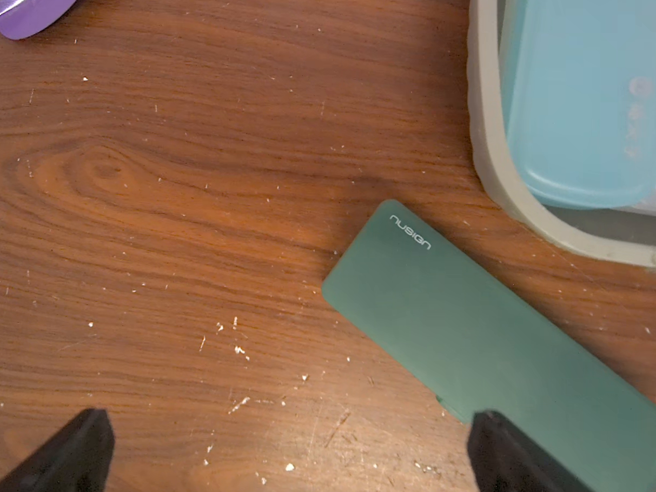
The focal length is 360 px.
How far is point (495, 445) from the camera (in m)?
0.077
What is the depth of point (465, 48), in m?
0.237
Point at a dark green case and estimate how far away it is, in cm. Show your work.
Position in the image: (500, 348)
Endpoints: (460, 421), (543, 316)
Size in pixels = √((543 - 460)² + (421 - 316)²) = 134 px
Actual size ≈ 7.1 cm
Depth = focal length × actual size / size in pixels = 360 × 7.1 / 134 = 19.1 cm
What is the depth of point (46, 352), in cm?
24.7
